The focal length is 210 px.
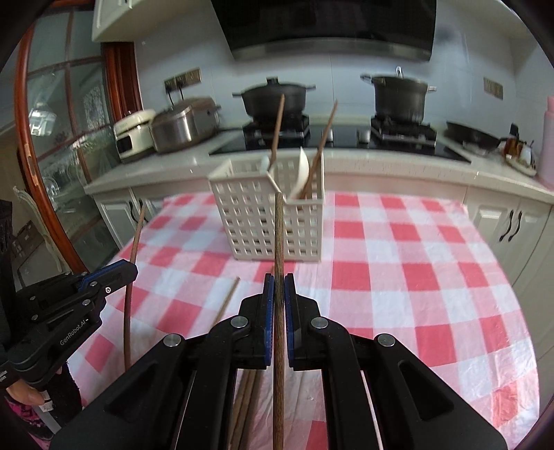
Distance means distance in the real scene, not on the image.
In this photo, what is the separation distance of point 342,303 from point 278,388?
0.18 meters

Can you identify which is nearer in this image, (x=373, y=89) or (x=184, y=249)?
(x=184, y=249)

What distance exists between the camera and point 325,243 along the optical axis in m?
0.36

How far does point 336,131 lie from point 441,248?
22.43 inches

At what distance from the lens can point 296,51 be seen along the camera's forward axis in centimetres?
70.0

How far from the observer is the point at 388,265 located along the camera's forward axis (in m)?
0.30

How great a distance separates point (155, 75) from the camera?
0.90 m

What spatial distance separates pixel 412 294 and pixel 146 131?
3.789 ft

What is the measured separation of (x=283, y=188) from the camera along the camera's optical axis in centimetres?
34.1

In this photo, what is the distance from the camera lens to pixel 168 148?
764 millimetres

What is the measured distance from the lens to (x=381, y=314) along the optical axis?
23.2cm

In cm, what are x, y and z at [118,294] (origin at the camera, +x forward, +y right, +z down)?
(29.7, -29.1, 12.0)

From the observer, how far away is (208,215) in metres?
0.49

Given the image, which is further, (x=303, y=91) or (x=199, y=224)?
(x=303, y=91)

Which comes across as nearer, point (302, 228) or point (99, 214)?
point (302, 228)

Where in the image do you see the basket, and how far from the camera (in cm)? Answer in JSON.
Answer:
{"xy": [266, 225], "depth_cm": 29.4}

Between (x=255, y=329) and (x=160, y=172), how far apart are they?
0.66m

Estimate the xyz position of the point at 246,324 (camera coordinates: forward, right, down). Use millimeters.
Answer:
(73, -12, 35)
